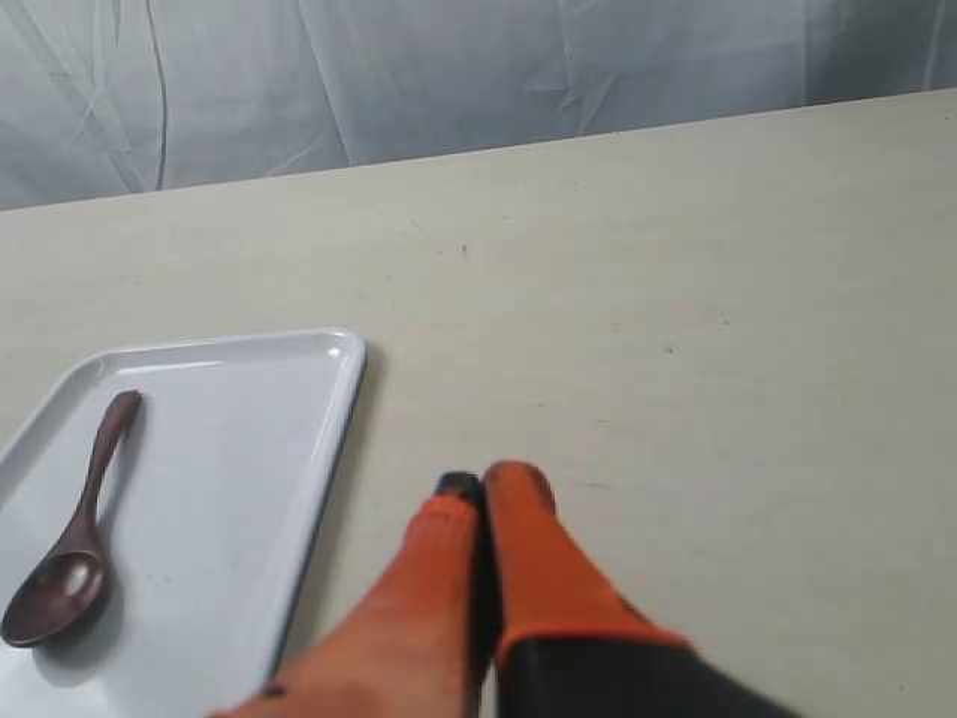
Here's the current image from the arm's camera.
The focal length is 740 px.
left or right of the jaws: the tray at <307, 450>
left

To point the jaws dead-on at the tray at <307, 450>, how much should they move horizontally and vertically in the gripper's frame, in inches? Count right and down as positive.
-3.3, 4.5

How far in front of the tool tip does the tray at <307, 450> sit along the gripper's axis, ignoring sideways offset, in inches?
9.0

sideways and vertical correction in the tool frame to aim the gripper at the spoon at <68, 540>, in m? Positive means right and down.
-0.187, 0.137

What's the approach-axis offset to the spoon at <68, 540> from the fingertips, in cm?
18.8

